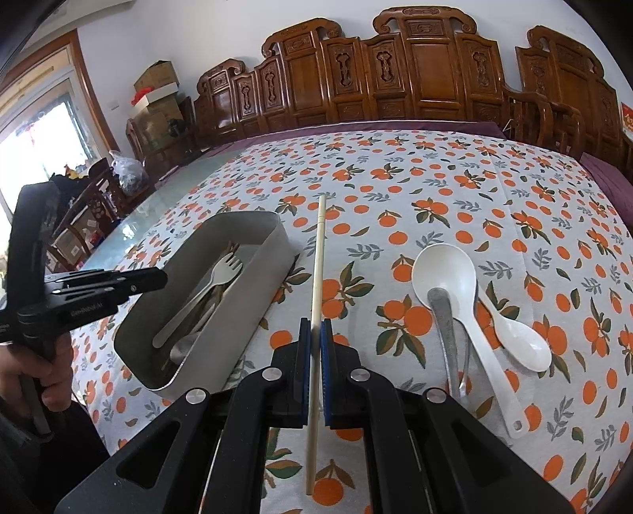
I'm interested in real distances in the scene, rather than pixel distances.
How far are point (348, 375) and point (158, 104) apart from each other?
7.304 feet

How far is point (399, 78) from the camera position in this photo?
873 millimetres

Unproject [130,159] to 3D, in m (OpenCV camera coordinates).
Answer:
(-1.481, -0.860, 1.390)

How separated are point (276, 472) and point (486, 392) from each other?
15.8 cm

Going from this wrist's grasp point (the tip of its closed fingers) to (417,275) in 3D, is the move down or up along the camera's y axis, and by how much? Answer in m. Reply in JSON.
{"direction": "up", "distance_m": 0.029}

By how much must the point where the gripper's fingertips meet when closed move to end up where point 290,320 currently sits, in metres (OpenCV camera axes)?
(-0.024, 0.012, 0.088)

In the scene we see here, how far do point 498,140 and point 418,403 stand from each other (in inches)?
24.32

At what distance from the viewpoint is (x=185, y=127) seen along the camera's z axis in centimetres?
148.3

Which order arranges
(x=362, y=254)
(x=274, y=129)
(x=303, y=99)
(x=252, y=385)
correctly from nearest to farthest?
1. (x=252, y=385)
2. (x=362, y=254)
3. (x=303, y=99)
4. (x=274, y=129)

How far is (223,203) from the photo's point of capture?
450 mm

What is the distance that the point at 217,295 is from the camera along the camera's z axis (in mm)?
259

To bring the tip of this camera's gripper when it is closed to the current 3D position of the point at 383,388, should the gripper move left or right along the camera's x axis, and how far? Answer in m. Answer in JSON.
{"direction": "right", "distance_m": 0.021}

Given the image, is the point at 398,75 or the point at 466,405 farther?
the point at 398,75

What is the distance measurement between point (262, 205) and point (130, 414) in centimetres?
36.2

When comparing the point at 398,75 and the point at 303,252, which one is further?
the point at 398,75

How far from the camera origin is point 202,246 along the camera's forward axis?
0.288 m

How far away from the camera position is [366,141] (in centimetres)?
50.2

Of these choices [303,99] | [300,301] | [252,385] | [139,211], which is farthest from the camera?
[303,99]

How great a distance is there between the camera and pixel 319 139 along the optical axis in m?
0.596

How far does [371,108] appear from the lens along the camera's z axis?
3.379ft

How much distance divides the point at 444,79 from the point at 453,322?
1206 mm

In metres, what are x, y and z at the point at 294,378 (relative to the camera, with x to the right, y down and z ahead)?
(-0.007, 0.039, 0.079)

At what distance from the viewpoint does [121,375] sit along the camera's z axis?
20.9 cm

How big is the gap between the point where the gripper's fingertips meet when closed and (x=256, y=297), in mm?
101

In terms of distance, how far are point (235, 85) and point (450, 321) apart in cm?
183.1

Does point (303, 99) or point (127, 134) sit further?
point (127, 134)

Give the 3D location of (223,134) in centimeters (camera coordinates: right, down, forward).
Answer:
(-70.0, -101.2, 157.3)
